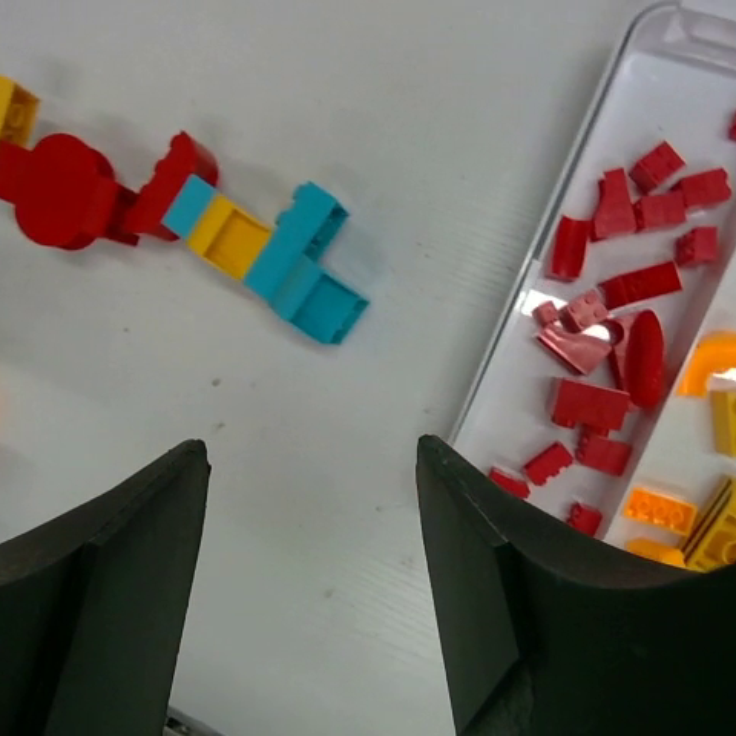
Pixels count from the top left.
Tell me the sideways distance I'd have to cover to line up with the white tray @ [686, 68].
Right: 7.3 inches.

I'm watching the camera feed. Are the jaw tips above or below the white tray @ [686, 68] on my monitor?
Below.

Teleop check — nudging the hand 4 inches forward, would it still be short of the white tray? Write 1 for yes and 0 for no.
1

